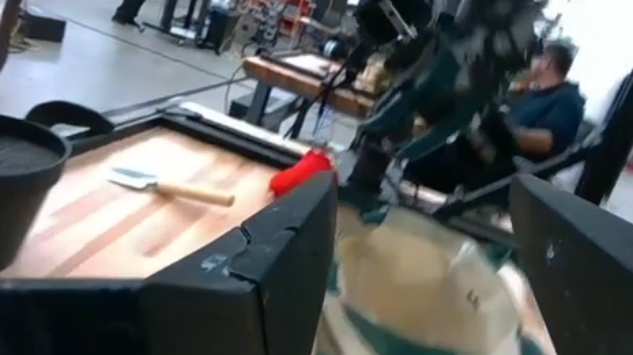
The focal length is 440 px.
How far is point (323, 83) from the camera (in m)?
1.898
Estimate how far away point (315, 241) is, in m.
0.084
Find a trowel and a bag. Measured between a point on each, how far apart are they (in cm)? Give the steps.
Trowel: at (134, 180), depth ≈ 55.7 cm
Bag: at (425, 308), depth ≈ 35.0 cm
Difference across the image ≈ 35.9 cm
Depth difference = 55.7 − 35.0 = 20.7 cm
Distance = √(difference across the image² + depth difference²) = √(35.9² + 20.7²) = 41.4 cm
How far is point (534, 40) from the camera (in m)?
0.406
